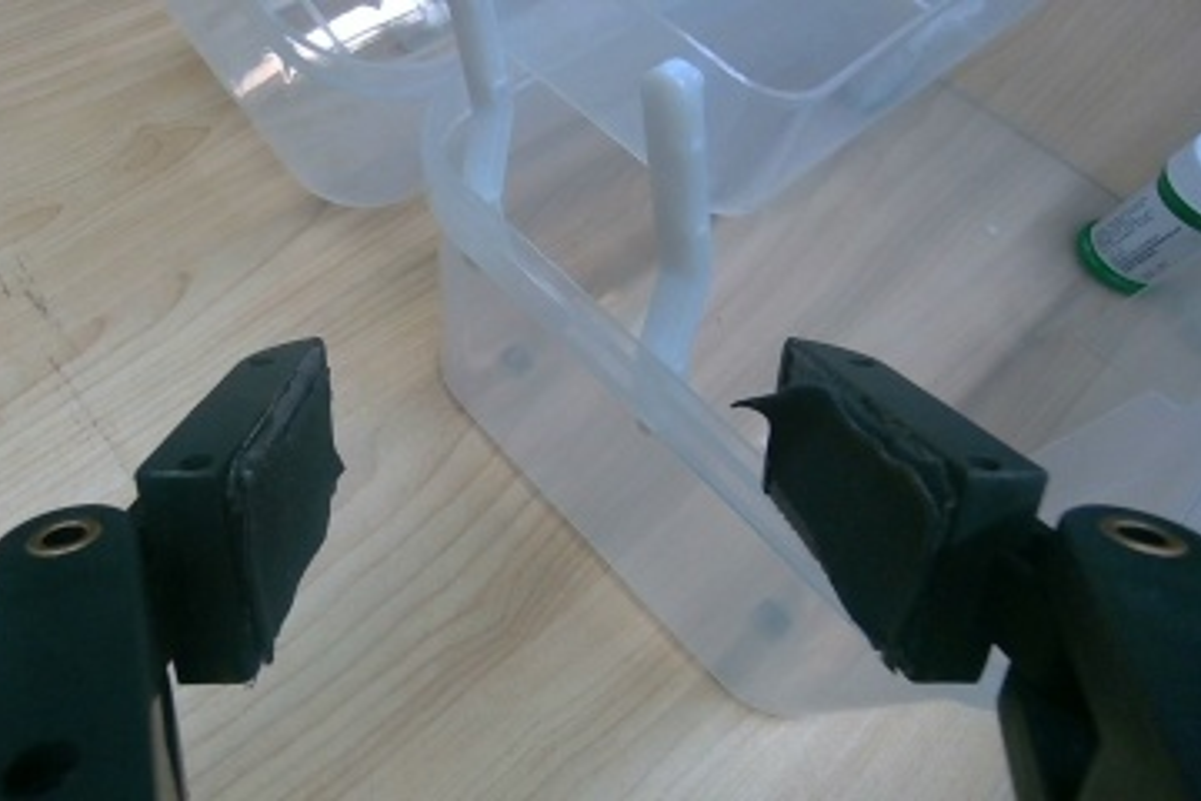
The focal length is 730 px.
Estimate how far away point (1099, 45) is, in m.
0.389
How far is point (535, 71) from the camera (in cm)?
15.0
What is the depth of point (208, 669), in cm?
7.7
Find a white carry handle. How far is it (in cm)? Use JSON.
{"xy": [675, 111], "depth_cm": 12.0}
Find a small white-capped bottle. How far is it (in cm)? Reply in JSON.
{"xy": [1145, 238], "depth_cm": 28.6}
